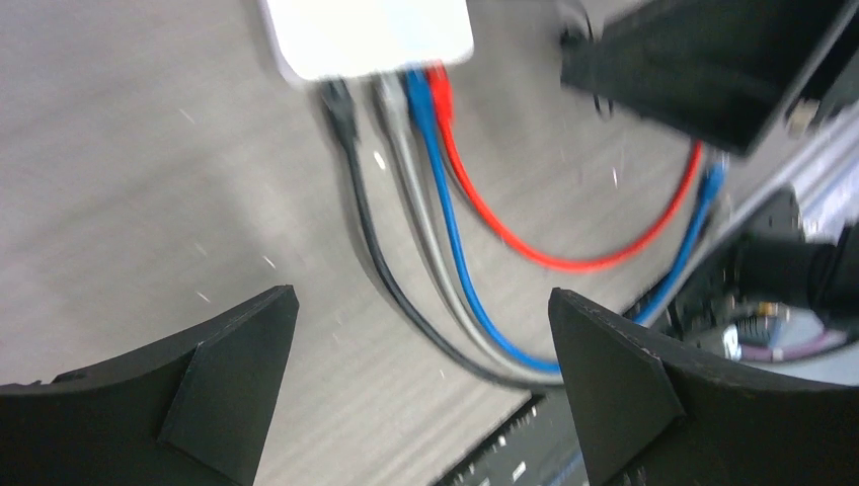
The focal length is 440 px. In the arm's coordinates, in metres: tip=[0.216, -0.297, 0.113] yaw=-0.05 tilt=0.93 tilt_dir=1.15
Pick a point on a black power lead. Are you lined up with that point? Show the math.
Black power lead: at (338, 101)
Where the gripper would land if lowered straight down: (340, 272)
Offset right in the image ≈ -0.002 m
Offset up in the image ≈ 0.092 m
Image right, in the arm's axes = (cos(yaw), sin(yaw)) = (cos(-0.05), sin(-0.05)) = (0.999, -0.050)
Image up, in the arm's axes = (-sin(yaw), cos(yaw)) = (0.050, 0.999)
Move = offset right × image right + offset up × image up = -0.002 × (0.999, -0.050) + 0.092 × (0.050, 0.999) = (0.003, 0.092) m
New position = tip + move = (0.216, -0.297) + (0.003, 0.092) = (0.219, -0.205) m
Distance to move = √(0.003² + 0.092²) = 0.092 m
Lined up (within 0.02 m)? 0.092 ≥ 0.02, so no
